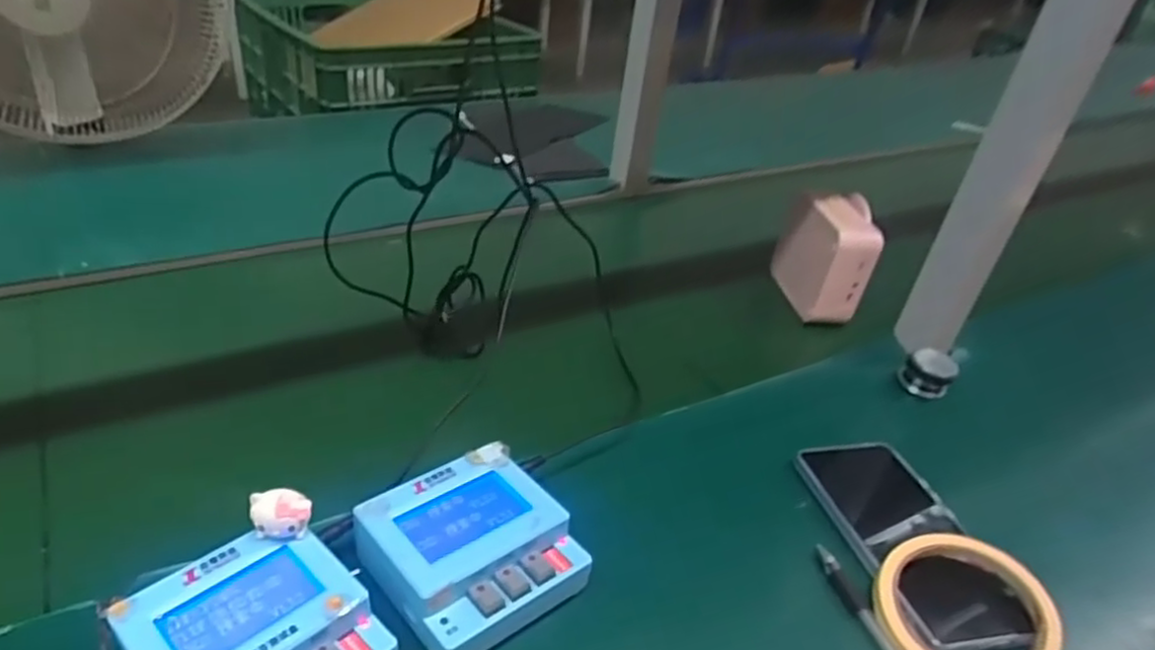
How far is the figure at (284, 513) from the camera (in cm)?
37.1
